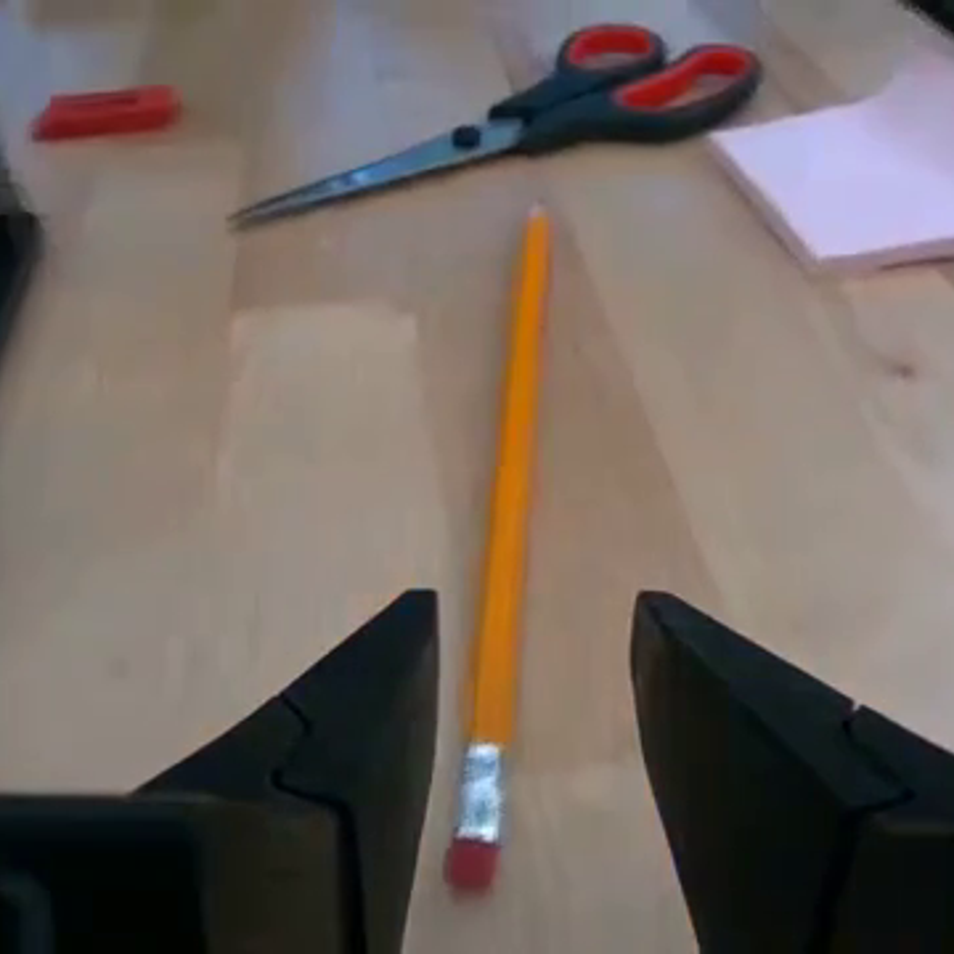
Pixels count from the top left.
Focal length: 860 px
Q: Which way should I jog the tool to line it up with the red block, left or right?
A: left
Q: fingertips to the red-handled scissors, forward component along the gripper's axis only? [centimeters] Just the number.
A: 21.0
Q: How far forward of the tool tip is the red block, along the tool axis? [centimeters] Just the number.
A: 21.9
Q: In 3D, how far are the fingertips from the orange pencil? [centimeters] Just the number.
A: 5.6
